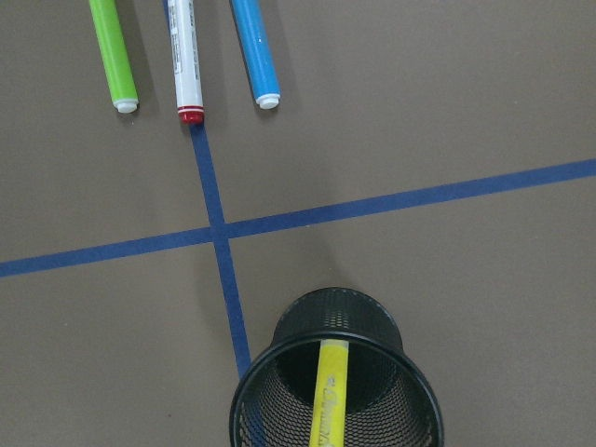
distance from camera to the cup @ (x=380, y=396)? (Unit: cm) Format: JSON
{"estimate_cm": 26.5}

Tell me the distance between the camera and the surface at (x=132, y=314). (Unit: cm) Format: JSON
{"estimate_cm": 28.8}

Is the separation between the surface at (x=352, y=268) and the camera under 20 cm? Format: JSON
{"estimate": false}

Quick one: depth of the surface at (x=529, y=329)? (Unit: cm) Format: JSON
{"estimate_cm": 26.3}

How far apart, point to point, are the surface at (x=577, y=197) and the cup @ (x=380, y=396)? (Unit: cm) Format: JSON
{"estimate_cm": 16.7}

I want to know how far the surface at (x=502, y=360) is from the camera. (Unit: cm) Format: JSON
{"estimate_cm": 26.6}

